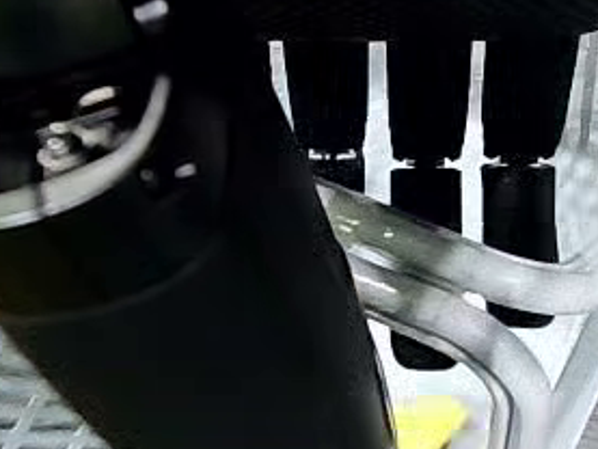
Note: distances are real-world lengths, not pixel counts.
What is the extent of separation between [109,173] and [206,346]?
0.019m

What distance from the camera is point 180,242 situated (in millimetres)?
56

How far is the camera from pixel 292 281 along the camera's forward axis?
65mm

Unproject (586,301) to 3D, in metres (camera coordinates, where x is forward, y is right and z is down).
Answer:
(0.111, 0.051, 0.014)

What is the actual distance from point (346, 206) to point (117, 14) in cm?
5.2

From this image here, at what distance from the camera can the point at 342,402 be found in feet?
0.249

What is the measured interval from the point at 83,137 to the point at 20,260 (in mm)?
11

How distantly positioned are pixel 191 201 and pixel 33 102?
1.6 centimetres

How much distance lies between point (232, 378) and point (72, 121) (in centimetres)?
2.8

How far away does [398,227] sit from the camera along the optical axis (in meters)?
0.099

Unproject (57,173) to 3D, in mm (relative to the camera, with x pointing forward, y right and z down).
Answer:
(54, -19, -4)

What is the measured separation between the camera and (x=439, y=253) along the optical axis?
10.0 cm

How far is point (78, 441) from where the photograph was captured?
0.368 m

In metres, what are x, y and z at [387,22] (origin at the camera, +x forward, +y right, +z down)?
(0.068, 0.009, -0.021)

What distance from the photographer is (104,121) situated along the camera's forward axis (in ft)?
0.181

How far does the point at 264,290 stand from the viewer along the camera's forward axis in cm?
6.2

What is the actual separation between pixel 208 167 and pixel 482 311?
0.234ft

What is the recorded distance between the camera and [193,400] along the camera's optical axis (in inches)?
2.62
